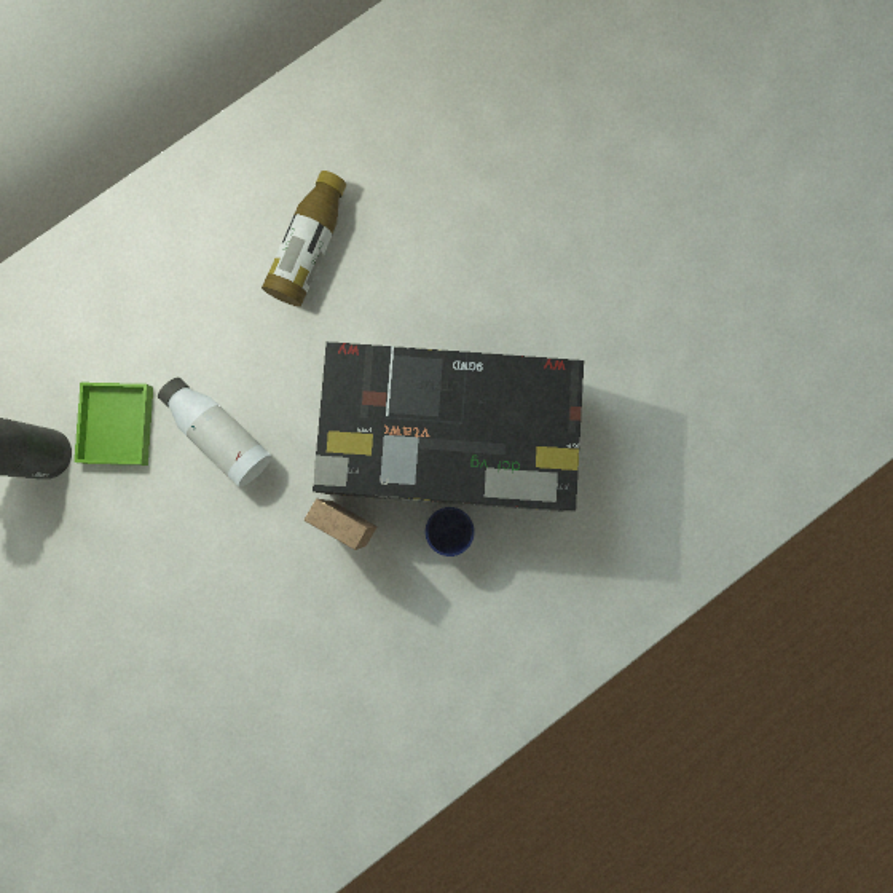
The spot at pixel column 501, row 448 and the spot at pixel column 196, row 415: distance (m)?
about 0.302m
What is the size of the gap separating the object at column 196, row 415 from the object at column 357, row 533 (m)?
about 0.075m
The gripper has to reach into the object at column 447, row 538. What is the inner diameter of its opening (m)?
about 0.043m
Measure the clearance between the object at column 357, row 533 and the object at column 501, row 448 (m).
about 0.006m
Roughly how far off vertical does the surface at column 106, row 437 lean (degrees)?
about 90°
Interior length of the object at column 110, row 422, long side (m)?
about 0.077m
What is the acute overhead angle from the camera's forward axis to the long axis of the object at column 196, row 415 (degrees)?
about 49°
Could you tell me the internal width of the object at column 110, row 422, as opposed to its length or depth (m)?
about 0.062m
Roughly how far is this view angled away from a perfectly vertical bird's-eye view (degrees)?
about 6°
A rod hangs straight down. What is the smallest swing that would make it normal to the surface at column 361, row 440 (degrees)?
about 0°
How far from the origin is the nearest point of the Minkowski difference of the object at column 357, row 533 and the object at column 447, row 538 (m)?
about 0.051m
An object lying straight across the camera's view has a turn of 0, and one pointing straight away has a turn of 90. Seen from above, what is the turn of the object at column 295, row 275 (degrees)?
about 68°
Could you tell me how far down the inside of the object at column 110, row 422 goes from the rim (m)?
about 0.014m
